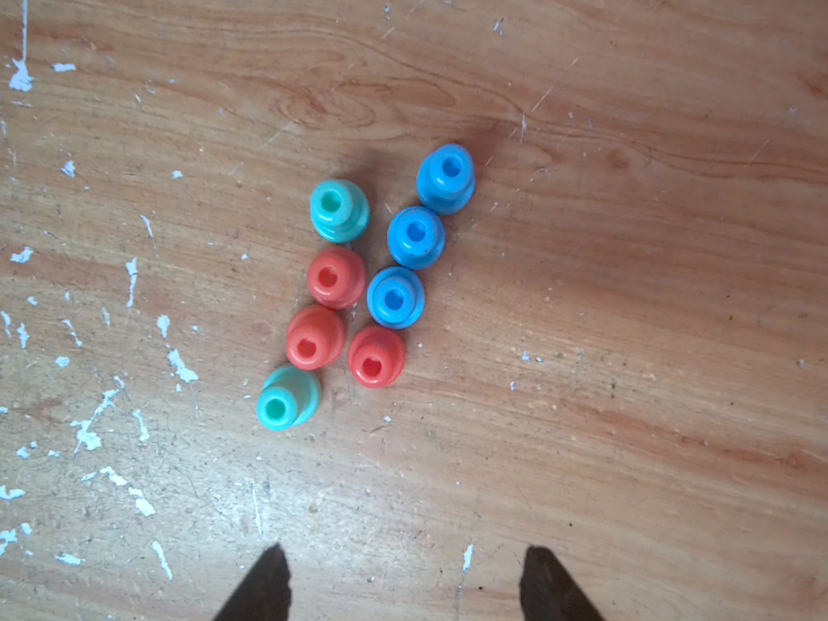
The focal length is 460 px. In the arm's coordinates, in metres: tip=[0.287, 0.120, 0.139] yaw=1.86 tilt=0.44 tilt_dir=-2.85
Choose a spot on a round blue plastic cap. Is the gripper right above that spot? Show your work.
Round blue plastic cap: at (396, 297)
Where the gripper would land: (411, 420)
Gap right in the image ≈ -0.007 m
Gap up in the image ≈ 0.055 m
Image right, in the arm's axes = (cos(yaw), sin(yaw)) = (cos(1.86), sin(1.86)) = (-0.285, 0.958)
Image up, in the arm's axes = (-sin(yaw), cos(yaw)) = (-0.958, -0.285)
Move = gap right × image right + gap up × image up = -0.007 × (-0.285, 0.958) + 0.055 × (-0.958, -0.285) = (-0.051, -0.022) m
Goal = tip + move = (0.287, 0.120) + (-0.051, -0.022) = (0.236, 0.098) m
Distance to move = √((-0.051)² + (-0.022)²) = 0.056 m
Lined up (within 0.02 m)? 0.056 ≥ 0.02, so no
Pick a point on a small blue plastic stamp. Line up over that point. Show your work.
Small blue plastic stamp: at (446, 176)
Where the gripper would land: (411, 420)
Gap right in the image ≈ 0.013 m
Gap up in the image ≈ 0.098 m
Image right, in the arm's axes = (cos(yaw), sin(yaw)) = (cos(1.86), sin(1.86)) = (-0.285, 0.958)
Image up, in the arm's axes = (-sin(yaw), cos(yaw)) = (-0.958, -0.285)
Move = gap right × image right + gap up × image up = 0.013 × (-0.285, 0.958) + 0.098 × (-0.958, -0.285) = (-0.098, -0.015) m
Goal = tip + move = (0.287, 0.120) + (-0.098, -0.015) = (0.189, 0.105) m
Distance to move = √((-0.098)² + (-0.015)²) = 0.099 m
Lined up before moving (within 0.02 m)? 0.099 ≥ 0.02, so no
